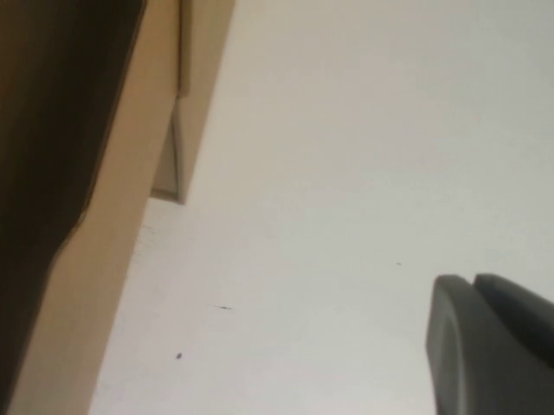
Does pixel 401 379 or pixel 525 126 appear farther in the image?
pixel 525 126

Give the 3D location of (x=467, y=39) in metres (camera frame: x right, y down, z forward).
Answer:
(0.200, -0.177, 0.536)

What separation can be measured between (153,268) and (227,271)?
5.6 cm

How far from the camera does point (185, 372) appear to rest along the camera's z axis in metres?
0.369

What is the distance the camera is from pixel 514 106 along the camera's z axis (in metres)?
0.507

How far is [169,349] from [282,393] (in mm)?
86

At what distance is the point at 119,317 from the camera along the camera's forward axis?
0.380 metres

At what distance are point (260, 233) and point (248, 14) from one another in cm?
23.1

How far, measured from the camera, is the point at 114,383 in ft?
1.185

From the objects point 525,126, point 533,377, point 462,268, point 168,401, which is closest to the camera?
point 533,377

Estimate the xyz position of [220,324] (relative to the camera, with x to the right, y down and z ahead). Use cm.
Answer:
(-3.7, 8.2, 38.6)

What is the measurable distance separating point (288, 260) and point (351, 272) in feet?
0.168

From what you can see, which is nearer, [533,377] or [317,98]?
[533,377]

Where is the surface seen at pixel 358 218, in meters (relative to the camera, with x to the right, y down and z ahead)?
(0.074, 0.004, 0.437)

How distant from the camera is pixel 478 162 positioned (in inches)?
18.71

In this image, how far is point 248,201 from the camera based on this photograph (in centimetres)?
43.1

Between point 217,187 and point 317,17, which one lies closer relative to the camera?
point 217,187

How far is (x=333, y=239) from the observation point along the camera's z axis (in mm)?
426

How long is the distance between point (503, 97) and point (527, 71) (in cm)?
4.7

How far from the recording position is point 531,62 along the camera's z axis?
1.752 feet

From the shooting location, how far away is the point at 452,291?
3.92 inches

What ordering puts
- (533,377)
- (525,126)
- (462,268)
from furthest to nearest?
(525,126)
(462,268)
(533,377)

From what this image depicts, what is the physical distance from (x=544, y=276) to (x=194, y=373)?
0.293 m
